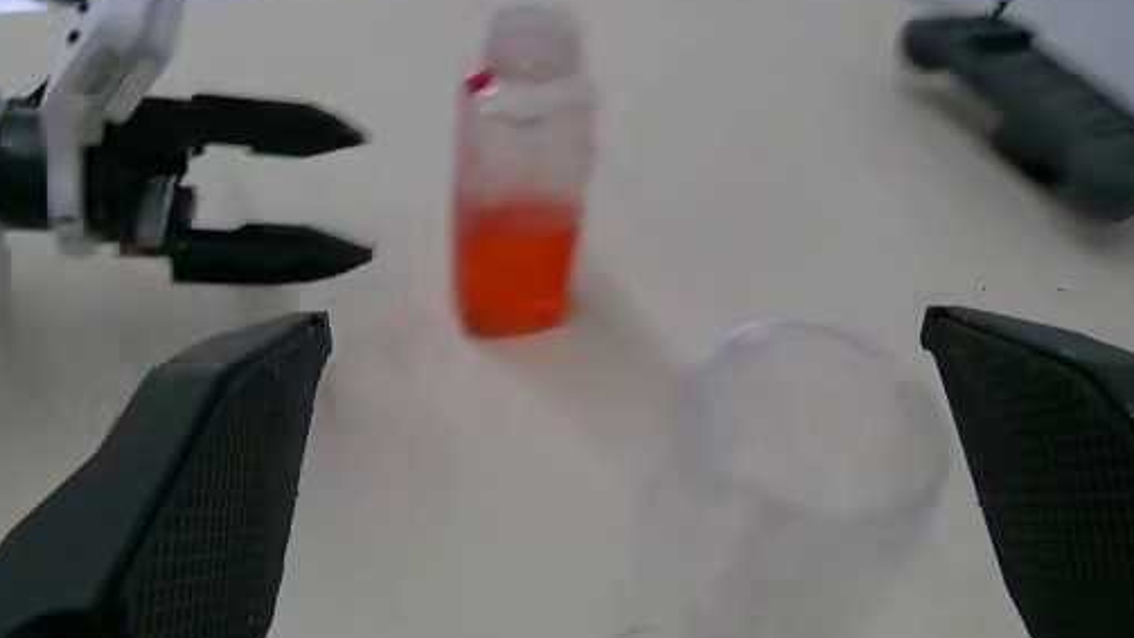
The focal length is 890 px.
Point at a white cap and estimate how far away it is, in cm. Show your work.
Pixel: (535, 39)
Edge pixels: (488, 42), (580, 42)
Apparent size = 580 - 488 = 92 px
Physical size: about 3.9 cm
Depth = focal length * physical size / apparent size = 890 * 3.9 / 92 = 37.7 cm
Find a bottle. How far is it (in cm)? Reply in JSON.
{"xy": [530, 109], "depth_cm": 36.4}
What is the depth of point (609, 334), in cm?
44.1
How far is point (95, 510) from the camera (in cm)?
6.2
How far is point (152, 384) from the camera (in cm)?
7.6
